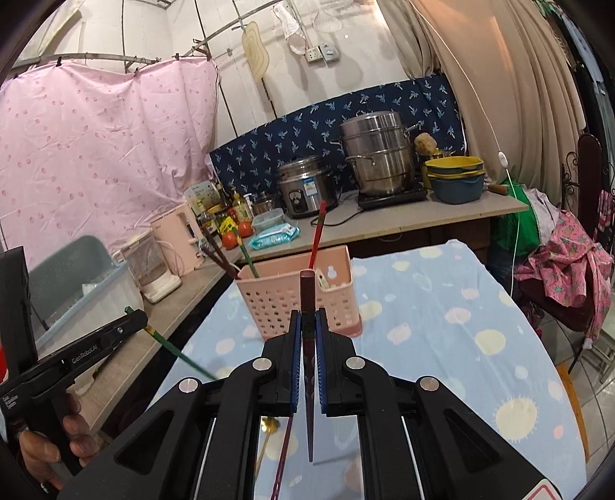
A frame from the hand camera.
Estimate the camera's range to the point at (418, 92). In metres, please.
It's about 0.894 m away.
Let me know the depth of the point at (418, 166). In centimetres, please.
That's 95.6 cm.
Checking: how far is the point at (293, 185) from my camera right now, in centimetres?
About 101.3 cm from the camera.
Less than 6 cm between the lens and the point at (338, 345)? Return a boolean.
false
